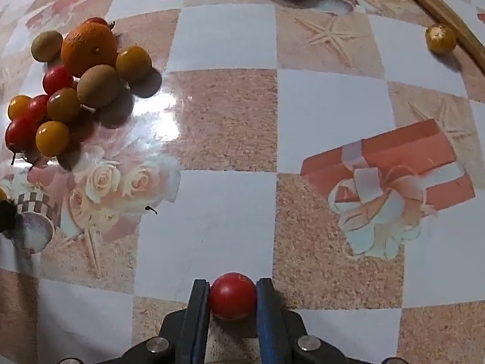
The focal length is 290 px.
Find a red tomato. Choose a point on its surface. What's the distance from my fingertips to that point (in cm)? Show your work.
Where the fingertips would meet: at (233, 296), depth ≈ 12.9 cm
Red tomato: at (233, 291), depth ≈ 11.2 cm
Ahead = object depth − fingertip depth = 11.2 − 12.9 = -1.7 cm
Right of the fingertips ≈ 0.0 cm
Down from the fingertips ≈ -0.7 cm
Straight-line distance = √(ahead² + right² + down²) = √((-1.7)² + 0.0² + (-0.7)²) = 1.8 cm
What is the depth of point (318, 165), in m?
0.14
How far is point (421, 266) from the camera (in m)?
0.12
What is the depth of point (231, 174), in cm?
14.1
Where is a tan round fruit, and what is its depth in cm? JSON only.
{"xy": [99, 83], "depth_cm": 13.9}
